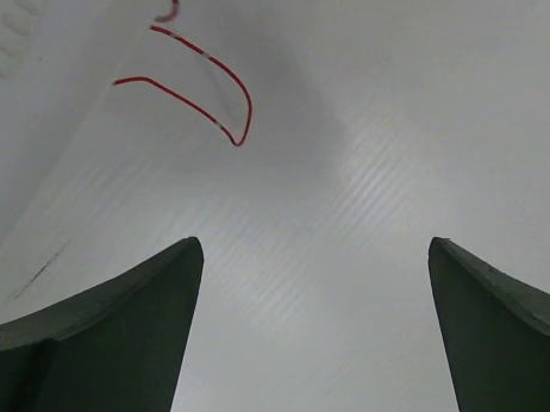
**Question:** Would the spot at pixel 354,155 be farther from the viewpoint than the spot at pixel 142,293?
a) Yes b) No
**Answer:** a

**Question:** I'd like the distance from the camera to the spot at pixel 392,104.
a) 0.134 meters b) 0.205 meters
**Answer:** b

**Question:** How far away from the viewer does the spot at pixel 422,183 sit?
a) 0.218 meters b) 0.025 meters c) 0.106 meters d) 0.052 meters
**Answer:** a

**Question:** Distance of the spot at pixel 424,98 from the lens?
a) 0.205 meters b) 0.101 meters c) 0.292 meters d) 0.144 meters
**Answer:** a

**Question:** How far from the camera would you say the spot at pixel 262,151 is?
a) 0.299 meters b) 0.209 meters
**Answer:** b

